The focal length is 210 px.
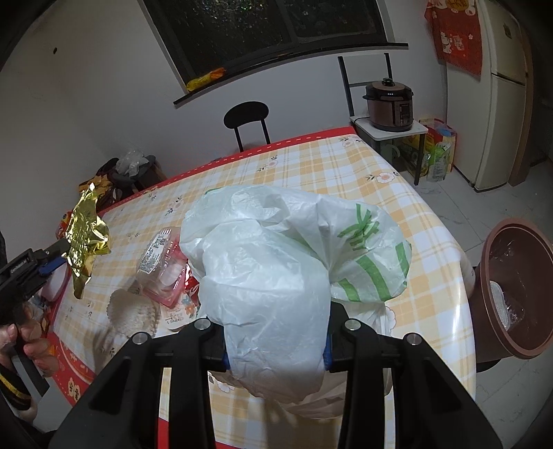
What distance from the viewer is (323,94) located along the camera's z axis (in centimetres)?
112.5

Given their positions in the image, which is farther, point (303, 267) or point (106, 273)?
point (106, 273)

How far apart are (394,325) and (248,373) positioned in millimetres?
181

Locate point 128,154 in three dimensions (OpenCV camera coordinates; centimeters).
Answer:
(-94.1, -48.4, 106.5)

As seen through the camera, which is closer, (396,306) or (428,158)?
(396,306)

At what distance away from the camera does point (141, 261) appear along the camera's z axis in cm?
33.0

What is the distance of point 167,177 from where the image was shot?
4.724 ft

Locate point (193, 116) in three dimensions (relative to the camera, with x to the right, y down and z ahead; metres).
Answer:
(-0.529, -0.728, 1.153)

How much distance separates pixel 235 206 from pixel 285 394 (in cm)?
9.1

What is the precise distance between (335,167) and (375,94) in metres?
0.833

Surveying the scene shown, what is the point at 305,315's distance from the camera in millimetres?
74

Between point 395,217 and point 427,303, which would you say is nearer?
point 427,303

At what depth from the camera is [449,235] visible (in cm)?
19.6

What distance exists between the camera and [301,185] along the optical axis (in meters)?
0.395

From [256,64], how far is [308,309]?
136.9 centimetres

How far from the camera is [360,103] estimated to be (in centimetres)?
116.0

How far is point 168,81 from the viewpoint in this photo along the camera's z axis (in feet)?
3.130

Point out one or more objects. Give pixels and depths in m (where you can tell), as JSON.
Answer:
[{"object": "white foam wrap", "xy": [135, 311], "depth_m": 0.262}, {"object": "brown bin", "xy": [511, 286]}, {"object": "clear labelled tray", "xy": [162, 269]}]
